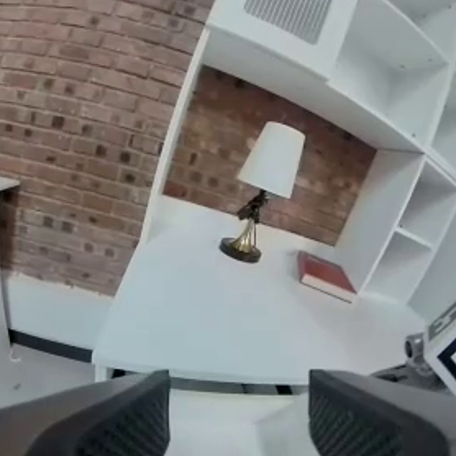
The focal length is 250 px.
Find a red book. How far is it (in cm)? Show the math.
Pixel: (323, 276)
Edges: (298, 265), (353, 288)
Span in pixels = √((353 − 298)² + (288 − 265)²) = 60 px
Actual span ≈ 18.7 cm
Distance from the camera = focal length × actual span / span in pixels = 250 × 18.7 / 60 = 77.9 cm
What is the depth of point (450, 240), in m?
1.057
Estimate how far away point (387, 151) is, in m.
0.789
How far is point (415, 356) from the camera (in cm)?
19.9
